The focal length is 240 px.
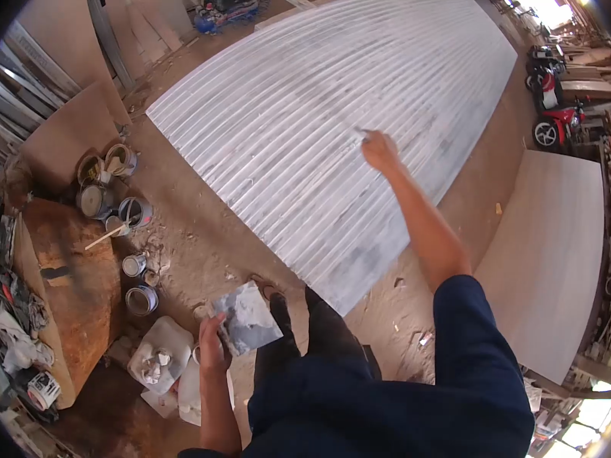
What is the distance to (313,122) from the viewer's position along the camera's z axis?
20.40 inches

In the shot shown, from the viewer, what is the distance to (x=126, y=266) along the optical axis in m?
0.97

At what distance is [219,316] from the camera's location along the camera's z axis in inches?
13.82

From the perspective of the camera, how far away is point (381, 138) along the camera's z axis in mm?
444

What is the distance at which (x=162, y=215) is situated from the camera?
1120 mm

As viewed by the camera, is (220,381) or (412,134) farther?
(412,134)

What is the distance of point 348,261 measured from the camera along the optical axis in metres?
0.56

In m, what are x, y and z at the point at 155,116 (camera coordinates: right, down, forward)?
(-0.360, -0.271, 0.432)

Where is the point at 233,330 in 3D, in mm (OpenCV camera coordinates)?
(-126, 176, 368)

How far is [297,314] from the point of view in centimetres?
140.5

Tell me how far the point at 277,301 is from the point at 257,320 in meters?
0.80

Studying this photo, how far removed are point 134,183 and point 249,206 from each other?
1.07 m

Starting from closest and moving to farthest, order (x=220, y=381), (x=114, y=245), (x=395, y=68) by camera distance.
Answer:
(x=220, y=381) → (x=395, y=68) → (x=114, y=245)

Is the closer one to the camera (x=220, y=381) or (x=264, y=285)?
(x=220, y=381)

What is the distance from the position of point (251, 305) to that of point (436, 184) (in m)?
0.59

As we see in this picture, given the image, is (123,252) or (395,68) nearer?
(395,68)

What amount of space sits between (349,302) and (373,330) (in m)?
1.05

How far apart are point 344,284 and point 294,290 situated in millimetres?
903

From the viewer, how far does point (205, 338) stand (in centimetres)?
33.2

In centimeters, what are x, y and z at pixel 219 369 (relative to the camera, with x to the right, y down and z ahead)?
(-15.4, 24.9, 34.1)

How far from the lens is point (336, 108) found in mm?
532

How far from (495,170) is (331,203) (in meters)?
2.35

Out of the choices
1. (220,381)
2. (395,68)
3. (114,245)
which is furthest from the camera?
(114,245)
